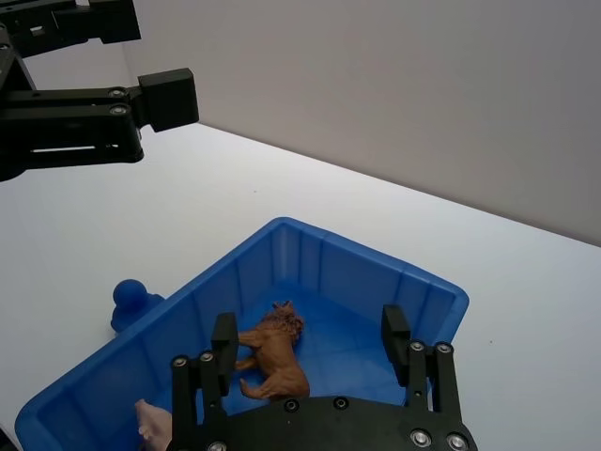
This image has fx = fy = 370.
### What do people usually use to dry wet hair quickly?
A hair dryer

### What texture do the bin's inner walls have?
Vertical ridges or panels

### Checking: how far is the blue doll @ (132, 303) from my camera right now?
Approximately 311 mm.

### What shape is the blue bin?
Rectangular with rounded corners

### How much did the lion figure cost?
I can't tell the lion figure's price from a photo.

